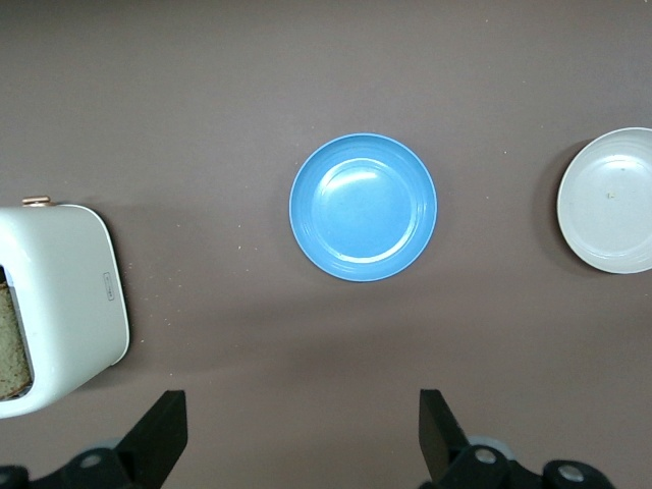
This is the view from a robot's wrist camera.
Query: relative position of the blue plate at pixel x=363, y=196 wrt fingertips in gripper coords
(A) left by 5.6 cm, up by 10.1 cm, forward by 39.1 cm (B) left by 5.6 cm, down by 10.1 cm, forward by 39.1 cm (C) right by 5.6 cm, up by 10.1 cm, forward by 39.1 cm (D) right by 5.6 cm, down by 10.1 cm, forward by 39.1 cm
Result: (C)
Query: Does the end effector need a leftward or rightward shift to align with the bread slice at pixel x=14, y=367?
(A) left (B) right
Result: (A)
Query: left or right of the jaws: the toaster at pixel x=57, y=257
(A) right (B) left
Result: (B)
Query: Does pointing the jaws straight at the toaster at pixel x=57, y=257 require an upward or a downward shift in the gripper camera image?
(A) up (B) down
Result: (A)
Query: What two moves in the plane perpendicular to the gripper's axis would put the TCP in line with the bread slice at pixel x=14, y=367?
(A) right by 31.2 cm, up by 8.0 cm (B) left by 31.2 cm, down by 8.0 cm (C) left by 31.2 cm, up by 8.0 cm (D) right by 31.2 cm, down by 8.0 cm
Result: (B)
